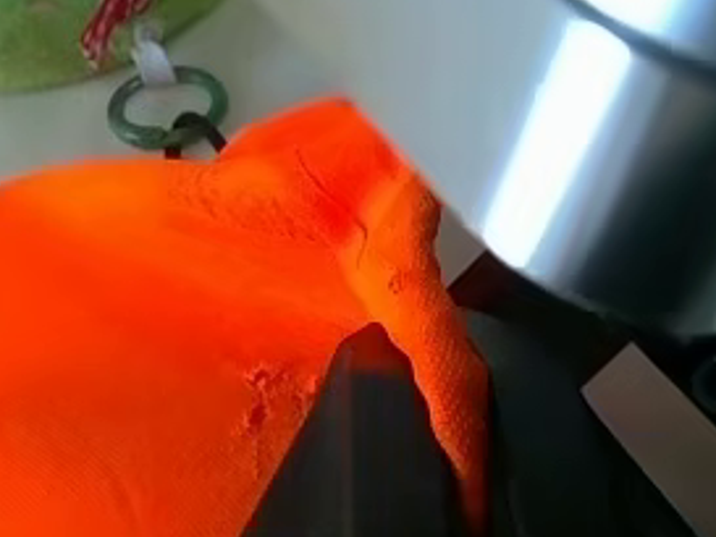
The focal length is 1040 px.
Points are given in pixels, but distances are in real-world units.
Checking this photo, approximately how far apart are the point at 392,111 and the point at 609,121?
15 millimetres

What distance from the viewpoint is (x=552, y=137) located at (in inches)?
1.69

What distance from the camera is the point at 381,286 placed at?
0.303 feet

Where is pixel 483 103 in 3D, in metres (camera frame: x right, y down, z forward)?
(0.006, -0.007, 0.046)

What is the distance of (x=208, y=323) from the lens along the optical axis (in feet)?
0.389

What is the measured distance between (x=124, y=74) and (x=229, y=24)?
0.025 meters

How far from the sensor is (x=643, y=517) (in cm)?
7.0

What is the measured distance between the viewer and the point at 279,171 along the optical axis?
12.0 centimetres

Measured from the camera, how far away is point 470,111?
0.154 ft

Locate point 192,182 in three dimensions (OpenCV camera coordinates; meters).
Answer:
(-0.020, -0.011, 0.126)

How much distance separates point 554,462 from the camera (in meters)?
0.071

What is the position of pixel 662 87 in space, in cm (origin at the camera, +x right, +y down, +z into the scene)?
(1.1, -0.7, 3.8)

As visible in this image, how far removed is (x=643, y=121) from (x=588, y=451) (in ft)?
0.127

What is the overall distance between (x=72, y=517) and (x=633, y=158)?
8.2cm

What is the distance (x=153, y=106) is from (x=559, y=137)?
0.180m

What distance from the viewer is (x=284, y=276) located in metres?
0.117

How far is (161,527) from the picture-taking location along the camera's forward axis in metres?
0.103
